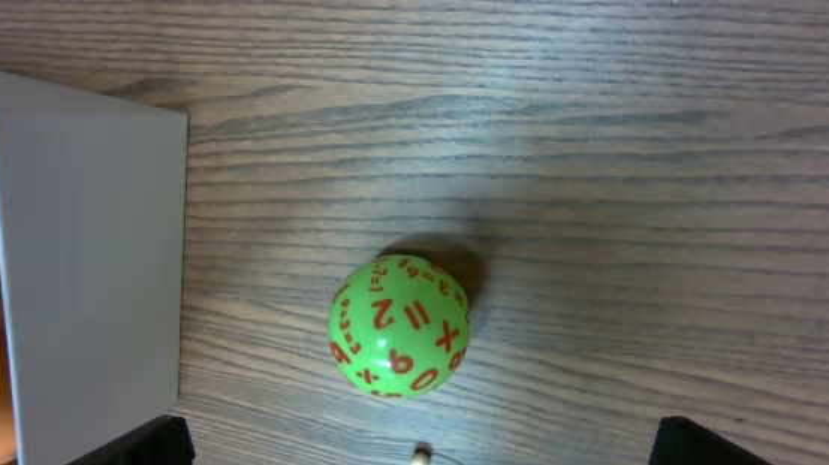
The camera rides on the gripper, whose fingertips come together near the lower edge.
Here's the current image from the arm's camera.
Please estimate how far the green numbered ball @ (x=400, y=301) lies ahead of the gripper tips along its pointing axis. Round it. The green numbered ball @ (x=400, y=301) is 10 cm ahead.
